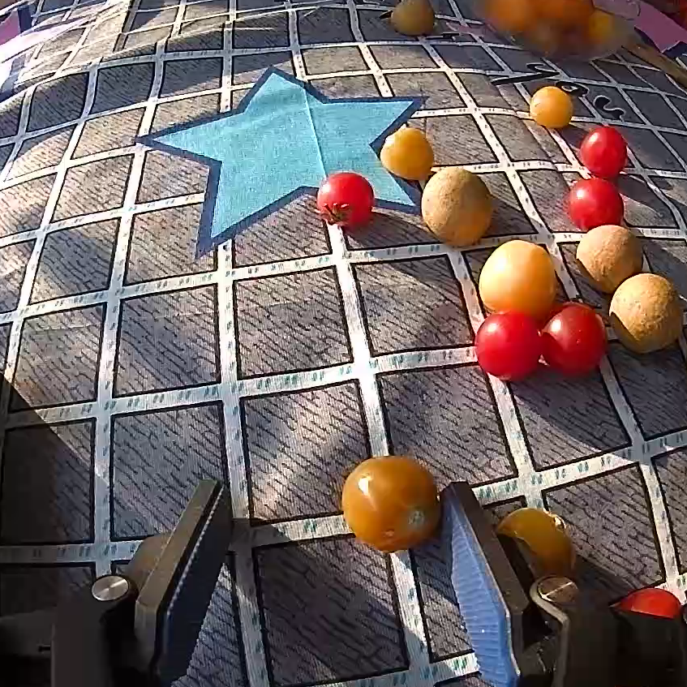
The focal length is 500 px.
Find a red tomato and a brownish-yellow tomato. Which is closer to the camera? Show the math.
Red tomato: pixel (345, 199), depth ~ 16.2 cm
Brownish-yellow tomato: pixel (390, 492), depth ~ 10.9 cm
Compare the depths: 10.9 < 16.2
Answer: brownish-yellow tomato
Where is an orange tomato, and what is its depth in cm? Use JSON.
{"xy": [507, 2], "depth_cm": 23.7}
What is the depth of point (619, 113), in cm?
22.7
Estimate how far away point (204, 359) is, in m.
0.147
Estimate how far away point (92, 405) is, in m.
0.139
